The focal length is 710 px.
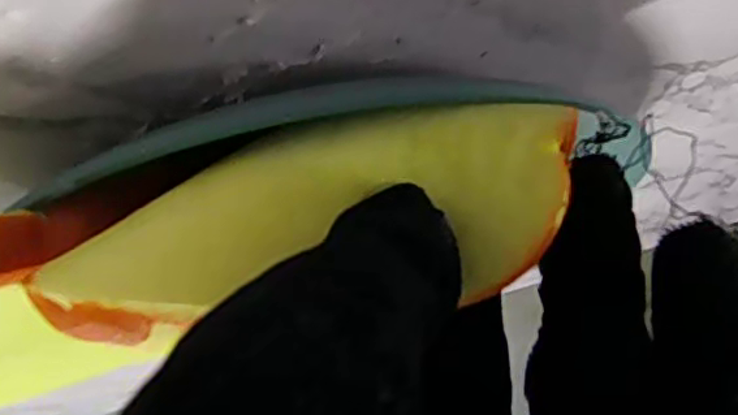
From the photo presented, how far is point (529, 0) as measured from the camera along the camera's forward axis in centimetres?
14.0

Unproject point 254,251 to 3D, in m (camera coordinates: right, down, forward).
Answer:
(-0.017, 0.007, 0.113)

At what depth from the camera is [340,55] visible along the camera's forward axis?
147 millimetres

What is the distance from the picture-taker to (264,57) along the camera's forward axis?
142mm

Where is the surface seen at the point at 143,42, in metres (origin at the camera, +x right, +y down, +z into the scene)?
(-0.040, -0.030, 0.130)

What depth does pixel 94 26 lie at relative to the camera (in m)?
0.12

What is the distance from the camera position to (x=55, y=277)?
12.1 centimetres

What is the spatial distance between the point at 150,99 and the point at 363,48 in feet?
0.15

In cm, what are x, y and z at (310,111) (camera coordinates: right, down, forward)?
(-1.0, -1.7, 12.7)

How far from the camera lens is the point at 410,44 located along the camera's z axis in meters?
0.15

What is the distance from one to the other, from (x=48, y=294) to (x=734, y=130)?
23.0cm

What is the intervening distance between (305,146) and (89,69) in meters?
0.05

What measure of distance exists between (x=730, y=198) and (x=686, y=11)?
0.763 feet

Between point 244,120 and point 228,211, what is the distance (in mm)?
20

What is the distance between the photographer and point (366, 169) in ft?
0.38

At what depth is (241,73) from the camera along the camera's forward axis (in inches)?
5.75

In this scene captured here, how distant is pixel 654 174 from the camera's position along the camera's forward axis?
0.28m
